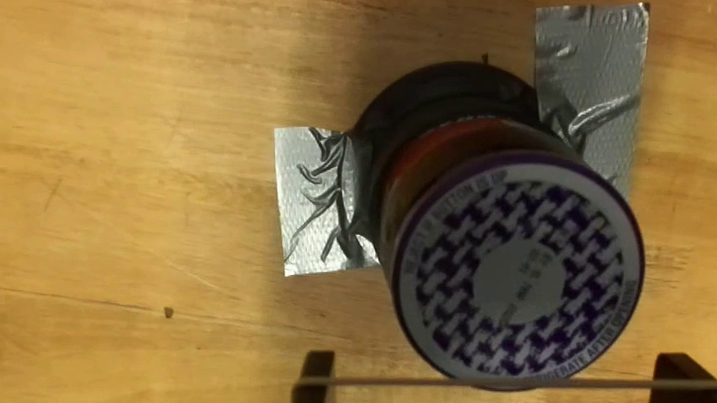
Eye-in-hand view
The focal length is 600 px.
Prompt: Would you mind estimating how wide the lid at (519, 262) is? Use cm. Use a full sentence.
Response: The lid at (519, 262) is roughly 6.5 centimeters across.

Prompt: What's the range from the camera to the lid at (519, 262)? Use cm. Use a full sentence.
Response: The distance between the camera and the lid at (519, 262) comes out to 15.6 centimeters.

